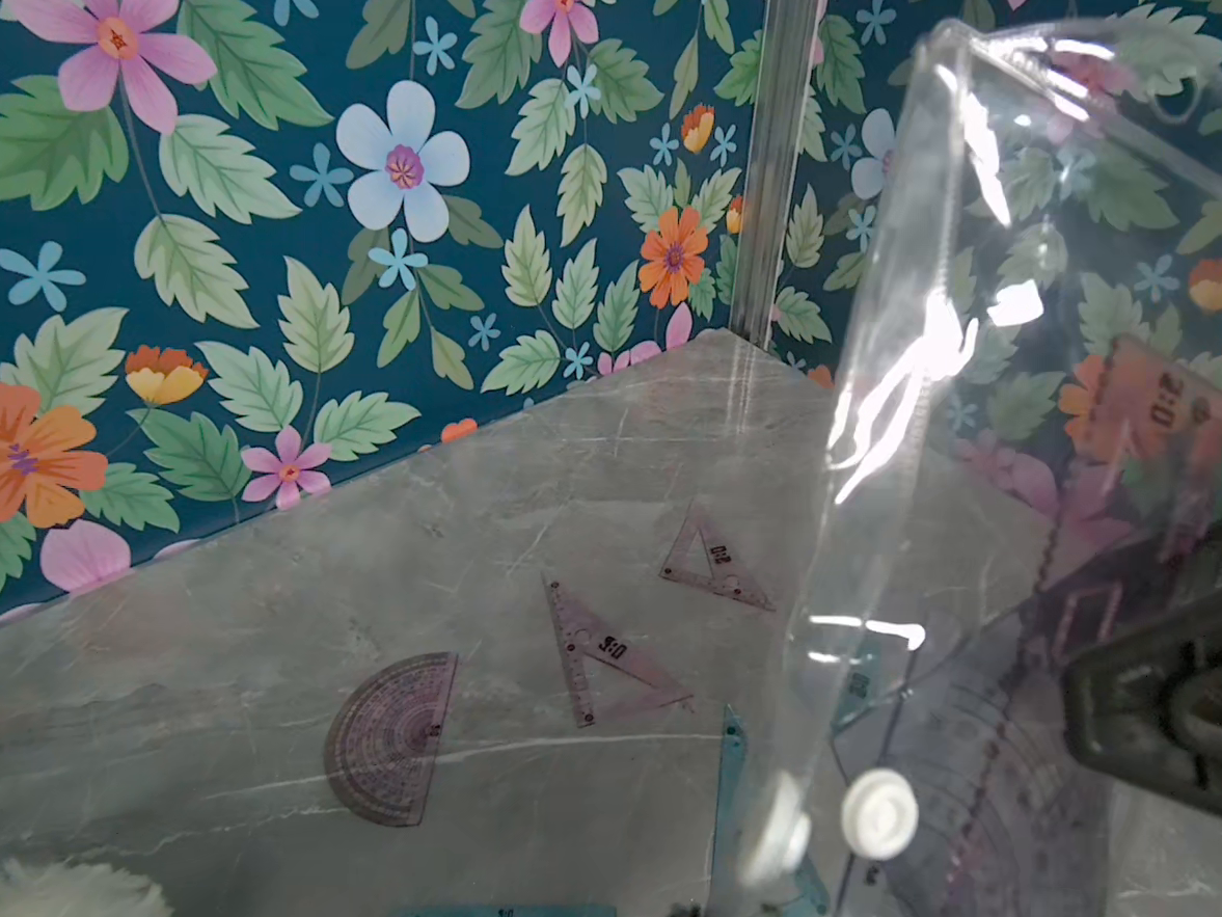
Prompt: What's the purple protractor located at (384,738)'s width (inches)? Answer in JSON.
Response: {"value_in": 2.3}

Prompt: How much is the distance from the purple protractor located at (384,738) to the ruler located at (585,639) (inches)? Answer in JSON.
Response: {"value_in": 4.7}

Prompt: Which of the two, the ruler located at (585,639) or the purple protractor located at (384,738), is further from the camera? Answer in JSON.
Response: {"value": "ruler"}

Prompt: In the real world, how long is the purple protractor located at (384,738) (inches)? Answer in JSON.
Response: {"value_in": 3.4}

